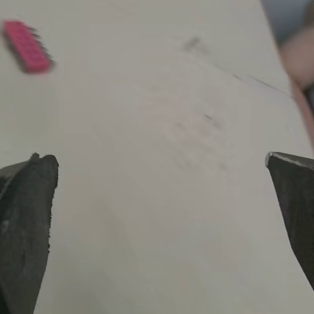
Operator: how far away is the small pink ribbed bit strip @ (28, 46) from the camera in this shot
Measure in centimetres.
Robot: I'd say 22.6 centimetres.
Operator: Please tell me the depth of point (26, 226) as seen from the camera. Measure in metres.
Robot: It's about 0.068 metres away.
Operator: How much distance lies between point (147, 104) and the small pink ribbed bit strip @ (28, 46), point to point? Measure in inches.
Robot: Looks like 4.2 inches.
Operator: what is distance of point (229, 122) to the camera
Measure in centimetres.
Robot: It's roughly 31.7 centimetres from the lens.
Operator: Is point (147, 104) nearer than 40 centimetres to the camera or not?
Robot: Yes.
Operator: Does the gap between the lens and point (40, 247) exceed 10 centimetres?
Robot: No.
